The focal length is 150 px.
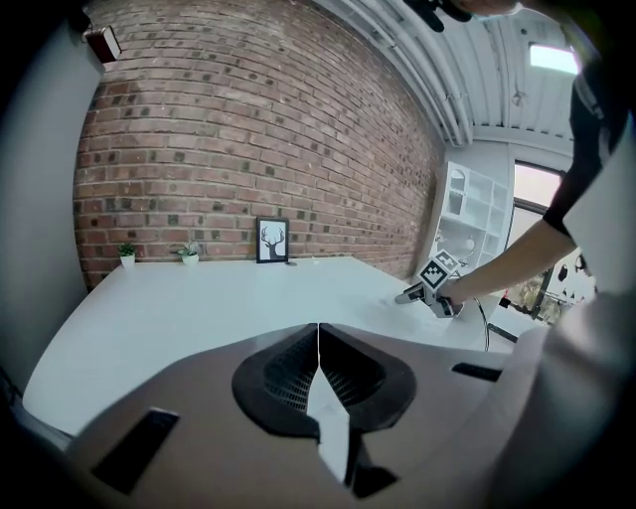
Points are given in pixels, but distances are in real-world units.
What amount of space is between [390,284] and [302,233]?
1.663ft

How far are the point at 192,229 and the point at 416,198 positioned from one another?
1937mm

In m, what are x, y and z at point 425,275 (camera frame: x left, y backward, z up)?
(-0.273, -0.326, -0.055)

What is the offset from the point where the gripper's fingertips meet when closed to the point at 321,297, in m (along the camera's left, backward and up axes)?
(-0.007, -0.365, -0.089)

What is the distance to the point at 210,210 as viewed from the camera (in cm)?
50.1

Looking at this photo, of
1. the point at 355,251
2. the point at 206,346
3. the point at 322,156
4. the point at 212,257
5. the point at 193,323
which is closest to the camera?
the point at 206,346

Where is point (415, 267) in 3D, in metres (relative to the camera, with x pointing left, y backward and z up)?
(-1.431, -1.938, -0.201)

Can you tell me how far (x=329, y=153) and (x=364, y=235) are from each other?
0.610 metres

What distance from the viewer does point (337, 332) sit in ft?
0.303

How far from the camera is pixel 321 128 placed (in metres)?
0.631

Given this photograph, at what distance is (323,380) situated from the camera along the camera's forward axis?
221mm

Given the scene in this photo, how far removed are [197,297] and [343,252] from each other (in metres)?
0.843

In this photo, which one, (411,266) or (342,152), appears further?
(411,266)

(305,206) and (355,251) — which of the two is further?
(355,251)

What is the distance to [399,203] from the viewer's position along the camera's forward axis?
1.246 metres

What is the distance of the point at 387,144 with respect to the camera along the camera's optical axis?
0.924 m

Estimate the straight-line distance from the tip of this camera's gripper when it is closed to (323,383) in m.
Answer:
0.204

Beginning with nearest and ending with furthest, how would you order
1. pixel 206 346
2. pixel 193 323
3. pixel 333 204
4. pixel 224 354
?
pixel 224 354 → pixel 206 346 → pixel 193 323 → pixel 333 204

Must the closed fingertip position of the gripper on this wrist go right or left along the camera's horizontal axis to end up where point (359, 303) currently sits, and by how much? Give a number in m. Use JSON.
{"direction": "right", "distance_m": 0.133}

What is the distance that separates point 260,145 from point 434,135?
2.311m

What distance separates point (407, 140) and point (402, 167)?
0.950 feet

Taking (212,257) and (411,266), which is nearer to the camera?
(212,257)

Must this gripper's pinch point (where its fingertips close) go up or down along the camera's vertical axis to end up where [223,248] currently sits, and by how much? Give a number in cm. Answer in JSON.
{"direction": "up", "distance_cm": 7.9}

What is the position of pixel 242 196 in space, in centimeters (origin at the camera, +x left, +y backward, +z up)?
(30.3, -55.7, 23.7)

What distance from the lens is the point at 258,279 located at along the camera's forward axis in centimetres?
50.6

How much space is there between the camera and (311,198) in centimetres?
74.0

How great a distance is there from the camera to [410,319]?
1.379ft
